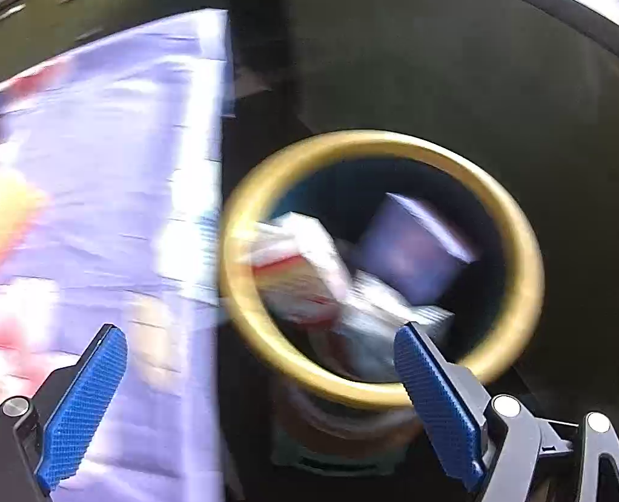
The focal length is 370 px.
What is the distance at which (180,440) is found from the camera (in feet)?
0.477

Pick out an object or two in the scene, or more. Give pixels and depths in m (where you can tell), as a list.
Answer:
- bin (380,138): 0.324 m
- green stool (332,463)
- red-and-white carton (295,270): 0.250 m
- crumpled silver packet (374,312): 0.321 m
- purple box (417,245): 0.300 m

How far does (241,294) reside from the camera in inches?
9.42

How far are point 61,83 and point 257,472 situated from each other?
2.714 feet

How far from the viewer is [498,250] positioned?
27.8 centimetres

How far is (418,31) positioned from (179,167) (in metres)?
0.564

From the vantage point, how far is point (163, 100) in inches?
11.84

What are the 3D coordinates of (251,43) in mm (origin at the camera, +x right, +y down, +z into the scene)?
(-222, -872, 1381)

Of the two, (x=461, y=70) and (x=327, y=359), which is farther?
(x=461, y=70)

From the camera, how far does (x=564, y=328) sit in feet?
1.875

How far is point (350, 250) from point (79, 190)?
27.0 centimetres

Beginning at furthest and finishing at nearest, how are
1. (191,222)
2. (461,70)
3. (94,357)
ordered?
1. (461,70)
2. (191,222)
3. (94,357)

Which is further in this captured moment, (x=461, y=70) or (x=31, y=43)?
(x=31, y=43)

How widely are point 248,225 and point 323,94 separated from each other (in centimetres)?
91.4

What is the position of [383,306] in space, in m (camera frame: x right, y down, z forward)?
(0.066, 0.049, 0.324)

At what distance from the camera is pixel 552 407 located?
26.32 inches

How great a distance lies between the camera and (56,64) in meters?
0.362

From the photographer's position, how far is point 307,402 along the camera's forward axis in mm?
444
